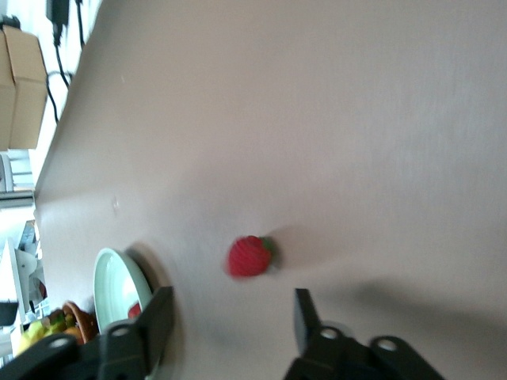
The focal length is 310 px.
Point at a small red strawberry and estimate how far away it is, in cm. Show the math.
Pixel: (249, 259)
Opposite edges: (228, 256), (271, 256)
Size in the image = 271 - 228 = 43 px
Actual size ~ 3.4 cm
Distance from the camera = focal length * actual size / size in the image = 310 * 3.4 / 43 = 24.5 cm
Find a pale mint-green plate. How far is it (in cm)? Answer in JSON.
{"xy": [120, 284], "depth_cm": 46.3}
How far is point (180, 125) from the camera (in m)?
0.322
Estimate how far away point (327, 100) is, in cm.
19.5
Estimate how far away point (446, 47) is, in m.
0.146
